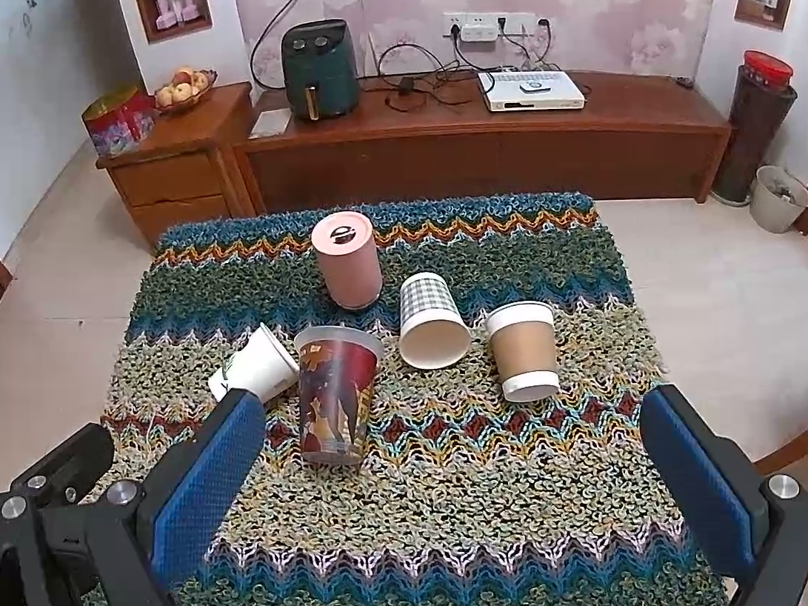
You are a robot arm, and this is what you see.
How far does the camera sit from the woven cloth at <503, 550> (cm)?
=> 34.0 cm.
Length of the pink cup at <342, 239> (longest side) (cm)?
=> 11.1 cm.
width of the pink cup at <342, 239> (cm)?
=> 6.3 cm.
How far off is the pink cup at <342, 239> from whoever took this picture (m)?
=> 0.468 m.
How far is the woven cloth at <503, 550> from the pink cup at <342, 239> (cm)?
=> 34.2 cm.
